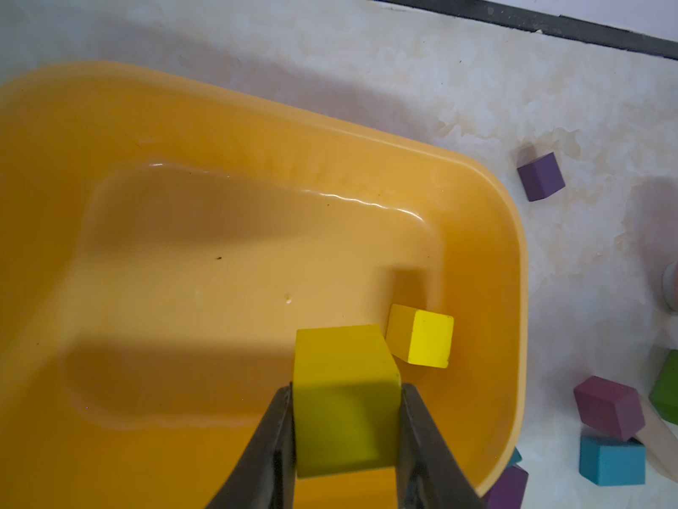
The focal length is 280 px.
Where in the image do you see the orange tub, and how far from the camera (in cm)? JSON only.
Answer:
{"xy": [205, 105], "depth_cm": 11.5}

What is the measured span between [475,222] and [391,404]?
0.435ft

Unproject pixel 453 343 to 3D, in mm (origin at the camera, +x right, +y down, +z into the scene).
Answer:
(77, 56, 193)

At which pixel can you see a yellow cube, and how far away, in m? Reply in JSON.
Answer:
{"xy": [343, 361], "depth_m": 0.088}

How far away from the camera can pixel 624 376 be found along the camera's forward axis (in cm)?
27.3

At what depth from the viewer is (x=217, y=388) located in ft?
0.543

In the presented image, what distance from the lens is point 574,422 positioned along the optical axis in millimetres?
251

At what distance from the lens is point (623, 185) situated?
29.1cm

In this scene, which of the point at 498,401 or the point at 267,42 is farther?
the point at 267,42

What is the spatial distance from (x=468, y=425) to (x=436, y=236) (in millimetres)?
113

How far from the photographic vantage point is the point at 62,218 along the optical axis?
0.440ft

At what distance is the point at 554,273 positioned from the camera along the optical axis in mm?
254

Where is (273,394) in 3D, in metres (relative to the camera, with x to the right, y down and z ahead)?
(-0.040, 0.079, 0.174)

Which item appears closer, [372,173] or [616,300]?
[372,173]

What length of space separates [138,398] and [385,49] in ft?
0.886

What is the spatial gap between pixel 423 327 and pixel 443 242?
0.215 ft

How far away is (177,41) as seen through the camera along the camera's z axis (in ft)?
0.565

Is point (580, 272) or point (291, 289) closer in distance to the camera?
point (291, 289)

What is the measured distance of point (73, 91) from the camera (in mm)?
103
